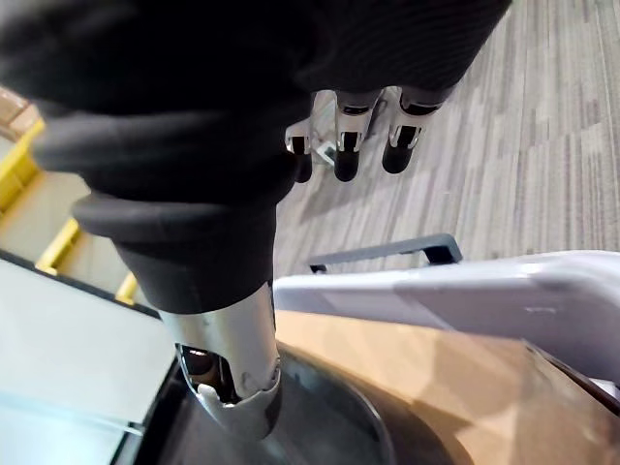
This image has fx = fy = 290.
The point at (x=97, y=367) — depth? (Unit: millimetres) No need to be exact.
approximately 1669 millimeters
How far off is the point at (x=521, y=309) from whoever took this picture? (Unit: millimetres) No need to be exact.
approximately 146 millimeters
I want to know how far the point at (x=474, y=105) is from the camera. (Unit: millimetres) No need to be exact.
approximately 1023 millimeters
Estimate how far from the lens the point at (x=573, y=418) is. (Unit: millimetres) No need to be exact.
approximately 115 millimeters
Checking: how far is the point at (x=435, y=171) from my camera right now? (Unit: millimetres) No need to be exact.
approximately 1011 millimeters
